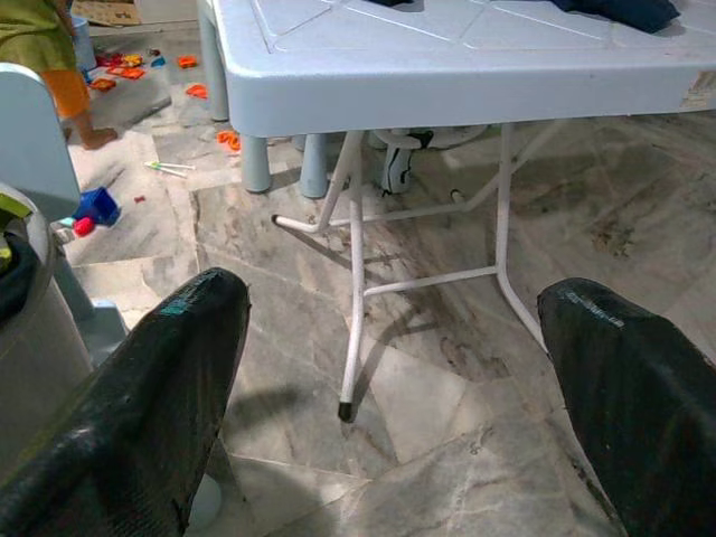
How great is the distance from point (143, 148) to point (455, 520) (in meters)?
1.321

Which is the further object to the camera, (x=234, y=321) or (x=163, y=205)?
(x=163, y=205)

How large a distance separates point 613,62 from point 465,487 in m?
0.746

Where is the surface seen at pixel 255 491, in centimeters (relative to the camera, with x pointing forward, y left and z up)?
(80.8, 18.2, -40.1)

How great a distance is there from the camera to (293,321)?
40.72 inches

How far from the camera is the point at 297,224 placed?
3.902ft

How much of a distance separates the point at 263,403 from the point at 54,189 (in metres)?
0.535

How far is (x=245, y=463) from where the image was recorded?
32.86 inches

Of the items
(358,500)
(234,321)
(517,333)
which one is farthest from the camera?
(517,333)

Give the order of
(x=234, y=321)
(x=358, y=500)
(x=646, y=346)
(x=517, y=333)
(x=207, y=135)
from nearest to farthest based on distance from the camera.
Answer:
(x=646, y=346), (x=234, y=321), (x=358, y=500), (x=517, y=333), (x=207, y=135)

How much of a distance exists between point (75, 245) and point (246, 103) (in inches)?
41.94

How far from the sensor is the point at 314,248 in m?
1.189

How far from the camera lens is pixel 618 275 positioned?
123.1 centimetres

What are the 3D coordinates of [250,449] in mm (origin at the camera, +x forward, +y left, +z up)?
(850, 201, -343)

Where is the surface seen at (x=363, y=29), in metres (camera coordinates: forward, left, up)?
(0.342, -0.004, 0.177)

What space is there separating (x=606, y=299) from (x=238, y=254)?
3.699 ft

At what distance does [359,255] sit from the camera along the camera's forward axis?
89.1cm

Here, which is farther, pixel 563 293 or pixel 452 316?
pixel 452 316

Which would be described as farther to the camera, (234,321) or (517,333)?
(517,333)

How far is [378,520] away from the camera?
79.4 cm

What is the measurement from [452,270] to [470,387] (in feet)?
1.079

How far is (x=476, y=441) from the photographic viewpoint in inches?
35.03

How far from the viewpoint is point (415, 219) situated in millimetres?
1291
